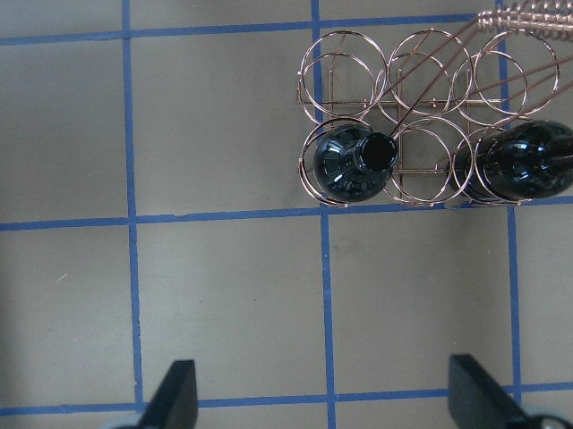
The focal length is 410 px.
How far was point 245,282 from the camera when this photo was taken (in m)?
0.526

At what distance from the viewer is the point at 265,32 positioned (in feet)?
1.725

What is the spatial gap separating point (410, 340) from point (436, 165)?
22.4cm

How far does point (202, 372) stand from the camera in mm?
526

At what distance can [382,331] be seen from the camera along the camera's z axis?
0.525 meters

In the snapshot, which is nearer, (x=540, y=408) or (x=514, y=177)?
(x=514, y=177)

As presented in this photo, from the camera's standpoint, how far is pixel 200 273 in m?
0.526

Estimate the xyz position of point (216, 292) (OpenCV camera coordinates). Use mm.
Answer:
(-96, 103, 526)

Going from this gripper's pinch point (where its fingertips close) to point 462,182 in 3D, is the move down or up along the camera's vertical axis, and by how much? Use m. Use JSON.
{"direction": "up", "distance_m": 0.093}

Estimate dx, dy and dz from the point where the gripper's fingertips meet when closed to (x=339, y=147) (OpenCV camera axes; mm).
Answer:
(30, -114, 189)

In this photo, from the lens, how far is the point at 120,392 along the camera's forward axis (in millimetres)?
526

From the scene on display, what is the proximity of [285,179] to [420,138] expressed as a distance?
180 mm

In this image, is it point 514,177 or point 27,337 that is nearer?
point 514,177

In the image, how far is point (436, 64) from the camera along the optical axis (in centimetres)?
52.6

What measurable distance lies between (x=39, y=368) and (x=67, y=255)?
0.494 feet

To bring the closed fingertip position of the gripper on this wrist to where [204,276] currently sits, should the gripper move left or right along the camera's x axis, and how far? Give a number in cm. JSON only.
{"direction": "left", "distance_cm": 12.2}

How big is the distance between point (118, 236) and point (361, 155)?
1.227 ft

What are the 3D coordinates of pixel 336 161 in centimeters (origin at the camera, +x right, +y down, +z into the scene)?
(3.7, -4.2, 34.6)

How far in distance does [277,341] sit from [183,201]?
8.44 inches

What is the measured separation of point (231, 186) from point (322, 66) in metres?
0.192

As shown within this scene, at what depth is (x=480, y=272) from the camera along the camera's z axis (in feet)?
1.722

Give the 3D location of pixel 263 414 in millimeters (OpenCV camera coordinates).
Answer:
(-36, 258, 526)

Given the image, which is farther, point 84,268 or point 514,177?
point 84,268

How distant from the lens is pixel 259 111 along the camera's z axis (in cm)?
52.6

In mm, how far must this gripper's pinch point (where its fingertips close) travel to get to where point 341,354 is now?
389
